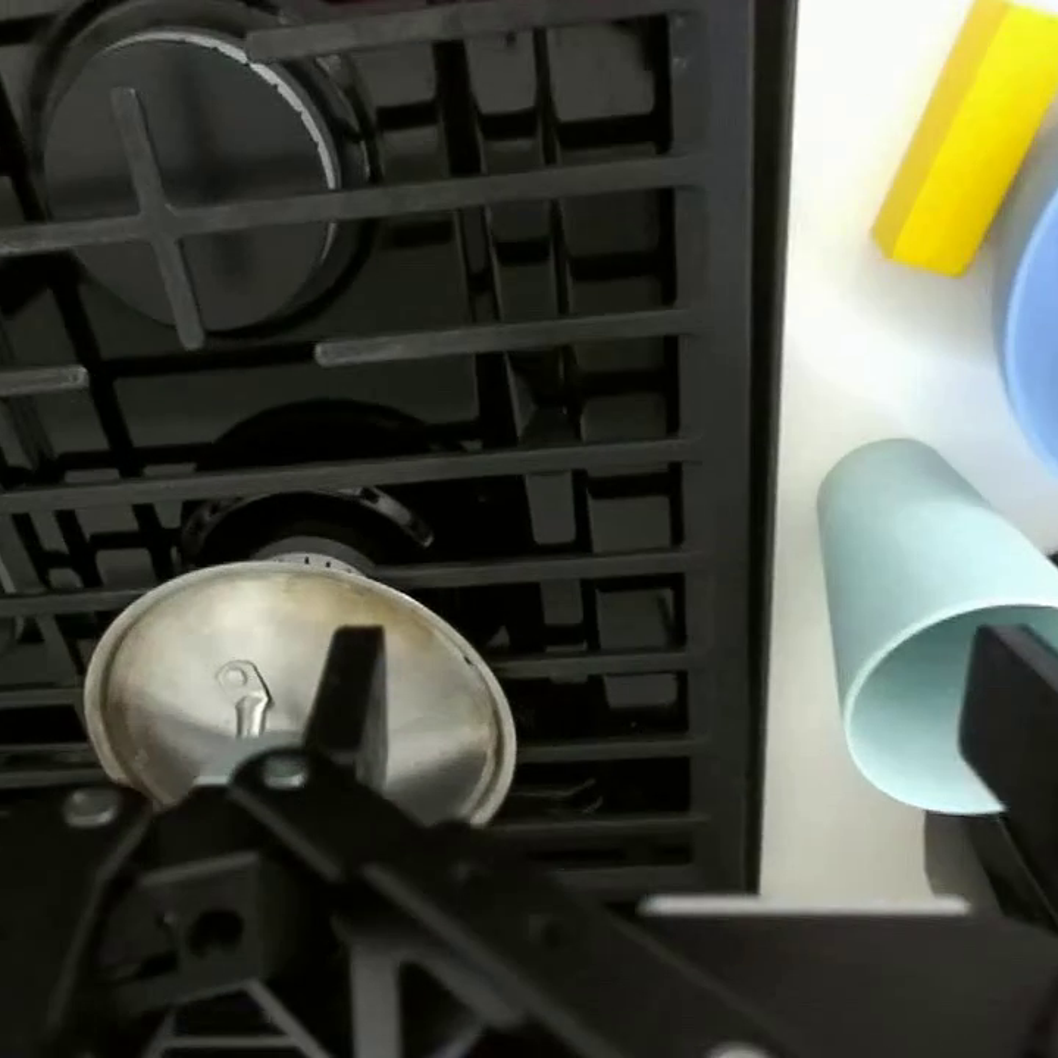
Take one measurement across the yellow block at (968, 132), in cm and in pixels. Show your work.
Actual span ≈ 3.7 cm
Opposite edges: (925, 113), (1023, 158)
Apparent span = sqrt((1023 - 925)^2 + (158 - 113)^2) = 108 px
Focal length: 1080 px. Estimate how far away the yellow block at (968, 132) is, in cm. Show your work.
Depth = focal length * actual span / apparent span = 1080 * 3.7 / 108 = 37.0 cm
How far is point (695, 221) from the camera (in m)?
0.371
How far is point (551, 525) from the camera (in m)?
0.462
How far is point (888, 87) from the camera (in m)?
0.381
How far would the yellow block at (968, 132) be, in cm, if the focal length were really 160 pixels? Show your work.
Depth = focal length * actual span / apparent span = 160 * 3.7 / 108 = 5.5 cm
